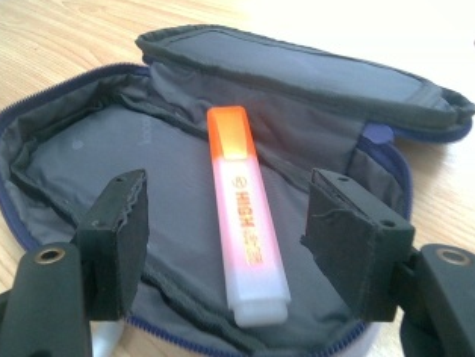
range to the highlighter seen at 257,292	13.0 centimetres
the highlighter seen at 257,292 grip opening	2.5 centimetres
